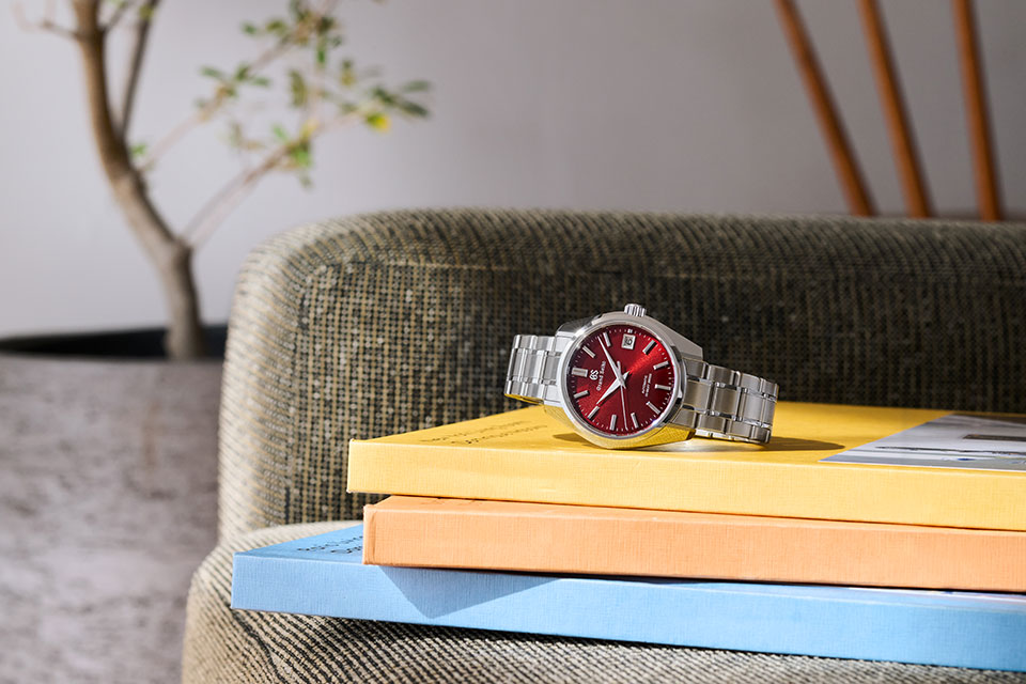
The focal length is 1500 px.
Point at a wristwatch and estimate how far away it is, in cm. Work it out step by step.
Pixel: (636, 383)
Edge pixels: (510, 357), (773, 410)
Size in pixels = sqrt((773 - 510)^2 + (410 - 357)^2) = 268 px
True size ≈ 7.6 cm
Depth = focal length * true size / size in pixels = 1500 * 7.6 / 268 = 42.5 cm
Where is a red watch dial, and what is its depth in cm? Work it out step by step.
Pixel: (620, 379)
Edge pixels: (604, 433), (636, 326)
Size in pixels = sqrt((636 - 604)^2 + (433 - 326)^2) = 112 px
True size ≈ 3.1 cm
Depth = focal length * true size / size in pixels = 1500 * 3.1 / 112 = 41.5 cm
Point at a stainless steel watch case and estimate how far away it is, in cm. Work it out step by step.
Pixel: (680, 377)
Edge pixels: (563, 324), (689, 438)
Size in pixels = sqrt((689 - 563)^2 + (438 - 324)^2) = 170 px
True size ≈ 4.8 cm
Depth = focal length * true size / size in pixels = 1500 * 4.8 / 170 = 42.4 cm
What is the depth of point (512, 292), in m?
0.53
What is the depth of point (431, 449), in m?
0.38
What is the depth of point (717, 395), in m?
0.42
